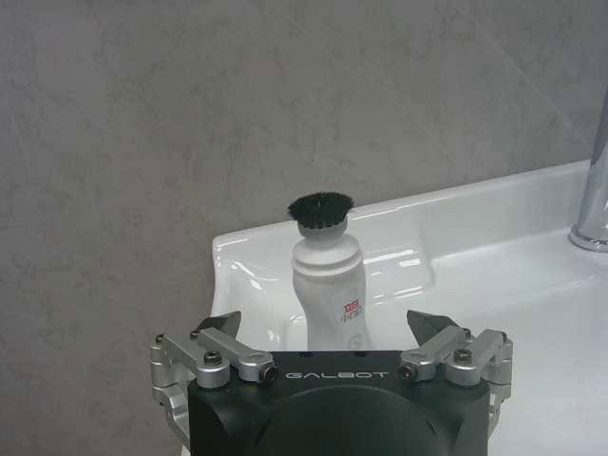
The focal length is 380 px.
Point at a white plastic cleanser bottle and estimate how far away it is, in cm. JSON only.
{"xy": [327, 290], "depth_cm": 19.1}
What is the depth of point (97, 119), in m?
0.335
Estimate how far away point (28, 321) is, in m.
0.396
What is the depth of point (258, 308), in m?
0.336
